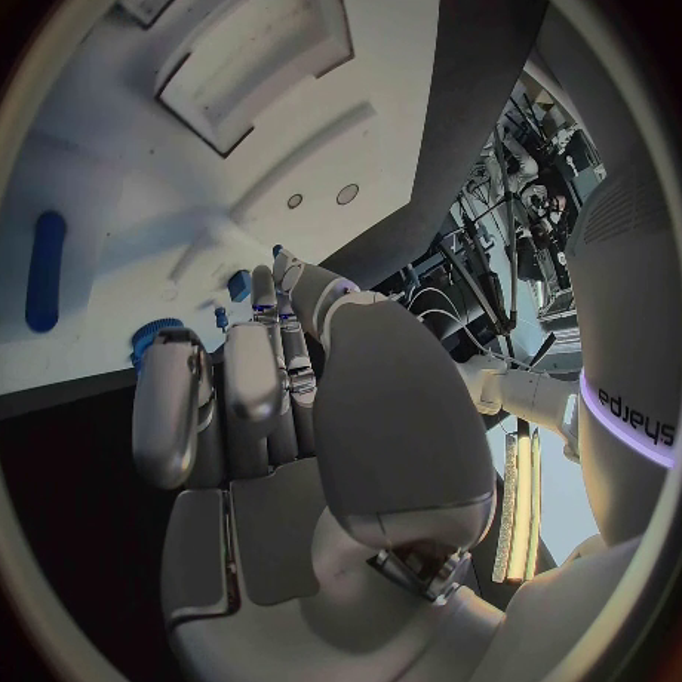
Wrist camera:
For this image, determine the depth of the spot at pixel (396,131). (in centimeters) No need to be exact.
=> 12 centimeters
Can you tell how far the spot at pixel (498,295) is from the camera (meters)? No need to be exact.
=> 0.58 meters
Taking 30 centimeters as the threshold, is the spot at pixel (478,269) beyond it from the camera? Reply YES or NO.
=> YES
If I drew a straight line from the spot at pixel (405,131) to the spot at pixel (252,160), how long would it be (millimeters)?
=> 121 millimeters
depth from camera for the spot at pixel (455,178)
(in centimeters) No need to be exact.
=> 24 centimeters
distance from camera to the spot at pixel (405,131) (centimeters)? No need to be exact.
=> 12 centimeters
